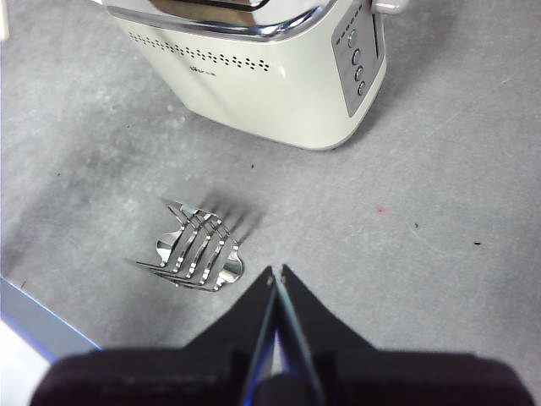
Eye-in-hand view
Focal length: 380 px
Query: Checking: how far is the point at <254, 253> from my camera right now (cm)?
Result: 40.1 centimetres
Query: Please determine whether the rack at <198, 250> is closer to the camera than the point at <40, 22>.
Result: yes
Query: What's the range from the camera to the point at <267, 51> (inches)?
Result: 11.2 inches
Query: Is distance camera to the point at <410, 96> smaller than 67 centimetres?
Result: yes
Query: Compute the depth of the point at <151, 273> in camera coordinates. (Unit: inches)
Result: 16.9 inches
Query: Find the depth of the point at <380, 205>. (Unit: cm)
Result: 38.0 centimetres
